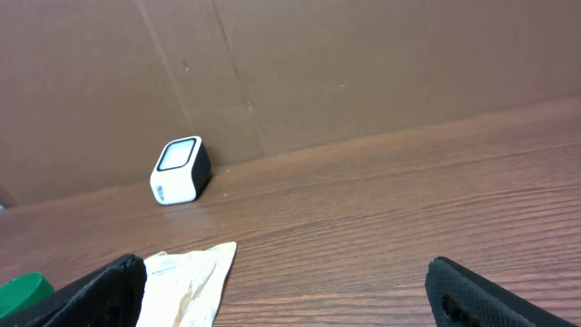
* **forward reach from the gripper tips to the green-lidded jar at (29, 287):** 0.147 m
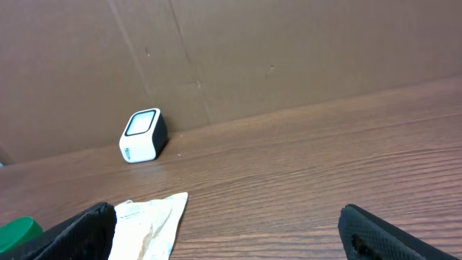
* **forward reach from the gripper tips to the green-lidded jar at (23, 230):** 0.142 m
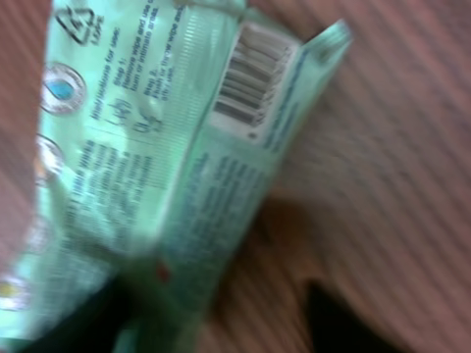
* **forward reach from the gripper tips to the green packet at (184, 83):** 0.017 m
